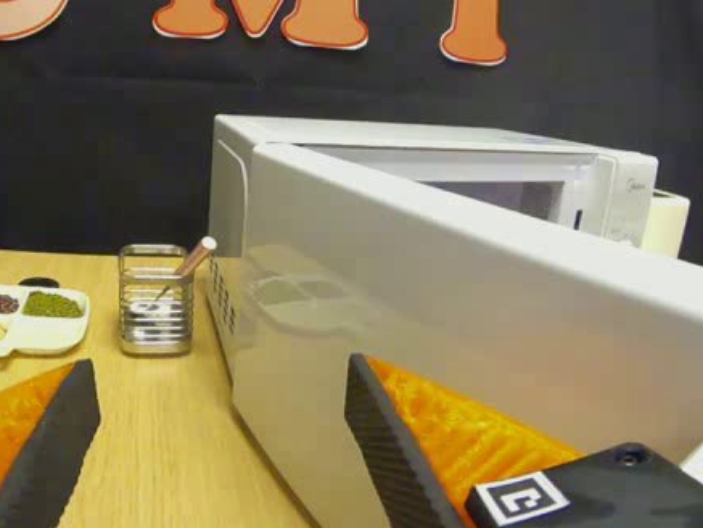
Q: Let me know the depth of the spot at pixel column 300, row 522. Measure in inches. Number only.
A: 12.8
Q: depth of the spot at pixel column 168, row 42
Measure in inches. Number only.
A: 27.8
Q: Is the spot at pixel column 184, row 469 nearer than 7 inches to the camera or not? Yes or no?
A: No
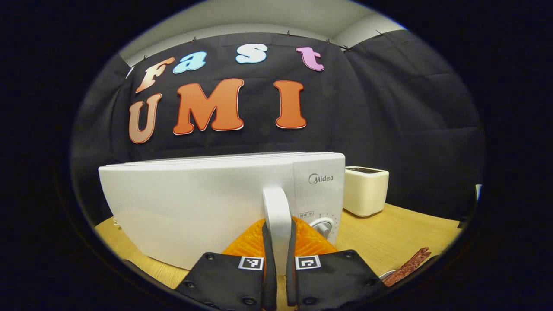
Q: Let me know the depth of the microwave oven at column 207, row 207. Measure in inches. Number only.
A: 5.3
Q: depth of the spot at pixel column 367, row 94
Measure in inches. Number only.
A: 25.1
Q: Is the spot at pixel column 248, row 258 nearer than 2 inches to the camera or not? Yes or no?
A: No
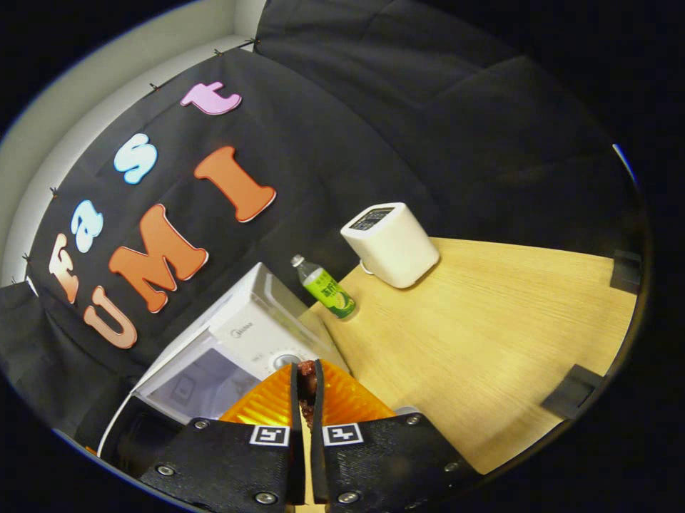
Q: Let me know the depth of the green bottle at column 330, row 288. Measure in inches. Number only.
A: 19.9
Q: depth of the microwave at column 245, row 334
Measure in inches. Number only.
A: 9.7
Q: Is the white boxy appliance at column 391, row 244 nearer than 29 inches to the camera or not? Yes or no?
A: Yes
